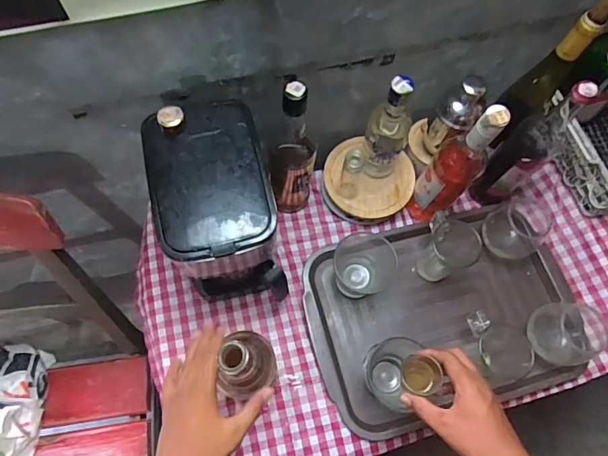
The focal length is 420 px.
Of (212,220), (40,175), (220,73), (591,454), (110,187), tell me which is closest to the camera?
(212,220)

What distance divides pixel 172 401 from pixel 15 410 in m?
0.565

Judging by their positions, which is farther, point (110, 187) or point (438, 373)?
point (110, 187)

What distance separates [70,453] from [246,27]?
841 millimetres

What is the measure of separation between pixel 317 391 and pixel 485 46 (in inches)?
22.58

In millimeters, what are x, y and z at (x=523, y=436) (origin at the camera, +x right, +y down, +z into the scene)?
(680, 645, 1312)

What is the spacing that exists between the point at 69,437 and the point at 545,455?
4.227 ft

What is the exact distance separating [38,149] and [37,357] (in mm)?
511

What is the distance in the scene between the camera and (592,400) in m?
1.297

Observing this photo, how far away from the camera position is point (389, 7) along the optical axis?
517 mm

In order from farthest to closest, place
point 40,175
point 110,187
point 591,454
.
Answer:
1. point 591,454
2. point 110,187
3. point 40,175

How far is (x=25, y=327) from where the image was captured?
1187mm

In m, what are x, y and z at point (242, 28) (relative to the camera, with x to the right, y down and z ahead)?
(-0.070, -0.227, 0.483)

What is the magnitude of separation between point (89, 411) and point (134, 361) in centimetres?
12.3

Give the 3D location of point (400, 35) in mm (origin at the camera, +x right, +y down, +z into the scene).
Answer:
(129, -257, 566)

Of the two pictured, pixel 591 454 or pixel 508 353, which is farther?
pixel 591 454

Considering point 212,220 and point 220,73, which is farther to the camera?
point 220,73

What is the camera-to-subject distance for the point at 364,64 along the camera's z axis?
59.6cm

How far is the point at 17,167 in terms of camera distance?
604 mm

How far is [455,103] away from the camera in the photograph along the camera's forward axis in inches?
24.41

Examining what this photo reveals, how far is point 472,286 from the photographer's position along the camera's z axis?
2.318 ft

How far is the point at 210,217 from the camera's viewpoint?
47.0 cm

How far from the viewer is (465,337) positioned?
66.2 cm
